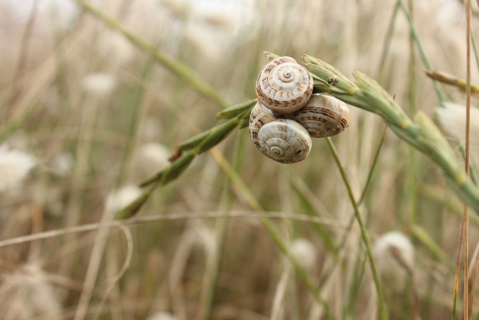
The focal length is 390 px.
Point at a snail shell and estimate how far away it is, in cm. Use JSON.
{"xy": [323, 116], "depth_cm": 8.7}
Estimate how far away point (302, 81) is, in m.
0.084
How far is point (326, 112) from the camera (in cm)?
8.7
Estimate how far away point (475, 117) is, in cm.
9.7
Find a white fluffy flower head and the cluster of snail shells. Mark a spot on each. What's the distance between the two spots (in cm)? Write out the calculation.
White fluffy flower head: at (394, 257), depth ≈ 15.6 cm
Cluster of snail shells: at (291, 112), depth ≈ 9.1 cm
Gap in the image plane ≈ 7.0 cm
Depth gap = 15.6 - 9.1 = 6.5 cm
Distance = √(gap in the image plane² + depth gap²) = √(7.0² + 6.5²) = 9.6 cm
